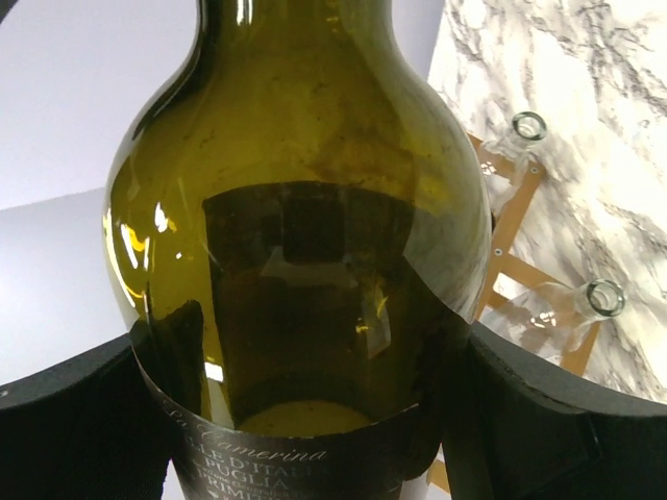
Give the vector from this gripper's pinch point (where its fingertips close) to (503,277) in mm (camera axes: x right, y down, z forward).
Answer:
(178, 7, 302)

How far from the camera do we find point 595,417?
56 mm

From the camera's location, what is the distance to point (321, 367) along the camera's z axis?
67mm

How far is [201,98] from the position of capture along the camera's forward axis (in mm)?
63

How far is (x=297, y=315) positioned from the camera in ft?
0.21

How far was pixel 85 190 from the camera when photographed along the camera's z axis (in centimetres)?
79.7

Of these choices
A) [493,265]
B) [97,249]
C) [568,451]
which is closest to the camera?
[568,451]

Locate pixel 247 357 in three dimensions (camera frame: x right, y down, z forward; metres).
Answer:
(-0.013, 0.016, 0.067)

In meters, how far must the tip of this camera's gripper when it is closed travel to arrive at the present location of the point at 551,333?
0.35

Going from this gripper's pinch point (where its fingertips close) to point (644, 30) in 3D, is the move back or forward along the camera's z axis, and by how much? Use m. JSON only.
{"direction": "forward", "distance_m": 0.175}

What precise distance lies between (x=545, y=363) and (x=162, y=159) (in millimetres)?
83

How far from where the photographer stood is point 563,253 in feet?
1.57

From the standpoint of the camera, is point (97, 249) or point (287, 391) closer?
point (287, 391)

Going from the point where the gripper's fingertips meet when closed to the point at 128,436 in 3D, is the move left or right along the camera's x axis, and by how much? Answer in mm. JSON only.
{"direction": "left", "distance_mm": 36}

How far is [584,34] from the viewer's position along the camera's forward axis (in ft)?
1.25

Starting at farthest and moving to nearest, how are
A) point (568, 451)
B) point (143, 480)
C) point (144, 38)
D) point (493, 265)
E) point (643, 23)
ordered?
point (144, 38)
point (493, 265)
point (643, 23)
point (143, 480)
point (568, 451)

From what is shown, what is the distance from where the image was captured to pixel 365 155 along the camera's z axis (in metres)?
0.06

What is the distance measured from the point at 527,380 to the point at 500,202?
1.339ft

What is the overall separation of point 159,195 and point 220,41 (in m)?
0.02

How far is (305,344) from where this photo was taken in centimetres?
6.6

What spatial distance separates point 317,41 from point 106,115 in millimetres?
726

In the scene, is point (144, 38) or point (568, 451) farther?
point (144, 38)

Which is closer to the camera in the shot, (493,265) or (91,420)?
(91,420)

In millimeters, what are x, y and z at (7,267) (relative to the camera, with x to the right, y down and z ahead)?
(-524, 28, 720)

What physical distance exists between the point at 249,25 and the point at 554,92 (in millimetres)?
452

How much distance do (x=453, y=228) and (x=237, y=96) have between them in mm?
38

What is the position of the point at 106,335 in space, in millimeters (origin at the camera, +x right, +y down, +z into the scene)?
(-350, 133, 693)
